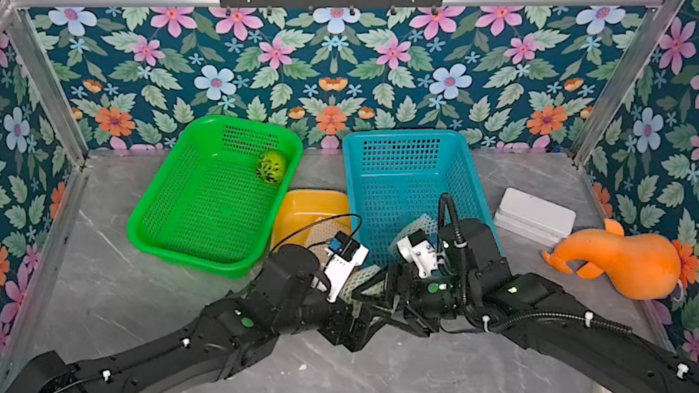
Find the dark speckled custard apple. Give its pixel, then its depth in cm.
(270, 168), 111.1 cm
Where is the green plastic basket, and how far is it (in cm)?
(209, 209), 111.7 cm
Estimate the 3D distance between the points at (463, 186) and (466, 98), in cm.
21.6
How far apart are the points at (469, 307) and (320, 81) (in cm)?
63.3
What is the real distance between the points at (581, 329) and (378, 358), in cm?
42.8
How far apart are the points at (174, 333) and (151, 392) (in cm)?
7.3
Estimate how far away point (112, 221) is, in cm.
111.0
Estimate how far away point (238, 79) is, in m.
1.11
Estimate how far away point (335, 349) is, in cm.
93.0
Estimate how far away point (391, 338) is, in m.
0.94
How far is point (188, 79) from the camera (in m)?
1.11
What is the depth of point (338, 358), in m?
0.92
